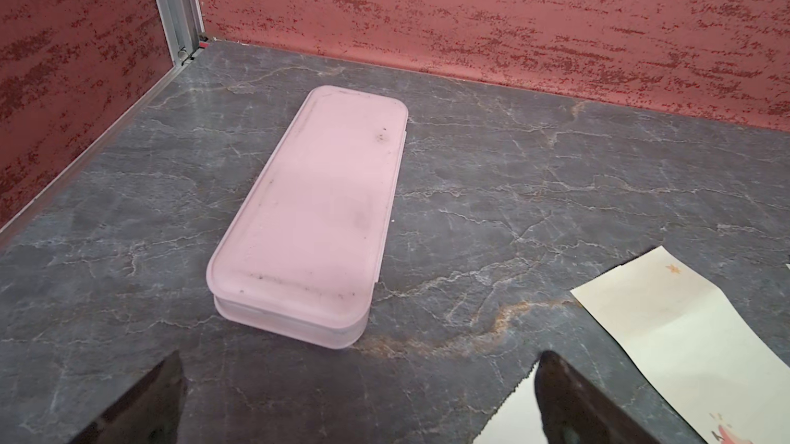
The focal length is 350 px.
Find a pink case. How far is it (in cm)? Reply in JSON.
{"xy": [295, 262], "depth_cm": 19.0}
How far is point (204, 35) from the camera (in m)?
0.46
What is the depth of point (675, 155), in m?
0.34
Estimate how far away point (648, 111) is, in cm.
39.5
